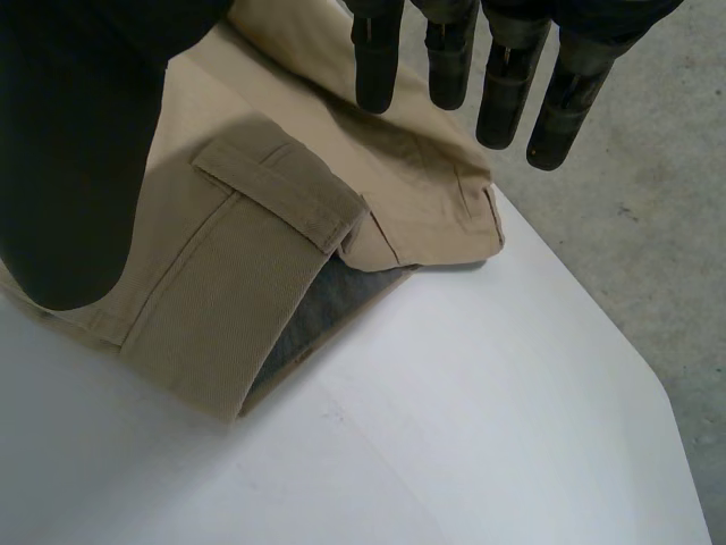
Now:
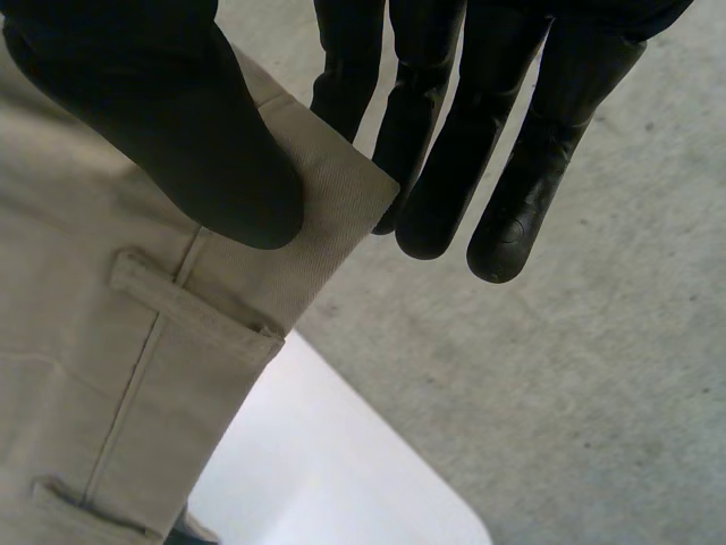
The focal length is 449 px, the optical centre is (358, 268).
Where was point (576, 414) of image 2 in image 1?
out of view
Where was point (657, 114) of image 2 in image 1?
out of view
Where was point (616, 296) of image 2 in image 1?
out of view
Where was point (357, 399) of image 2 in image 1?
[527, 226]
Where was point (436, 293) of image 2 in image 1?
[658, 97]
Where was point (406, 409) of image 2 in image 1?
[584, 242]
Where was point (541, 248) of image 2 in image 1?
out of view
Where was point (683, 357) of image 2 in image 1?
out of view
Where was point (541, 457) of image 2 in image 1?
out of view
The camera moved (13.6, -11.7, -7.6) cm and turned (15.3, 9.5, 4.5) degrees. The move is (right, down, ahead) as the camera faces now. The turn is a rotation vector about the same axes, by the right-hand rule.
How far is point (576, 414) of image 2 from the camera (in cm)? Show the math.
Same point in image 1: out of view, so can't triangulate
Estimated depth ≈ 67.2 cm
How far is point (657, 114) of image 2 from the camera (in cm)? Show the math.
Same point in image 1: out of view, so can't triangulate
Estimated depth ≈ 60.7 cm
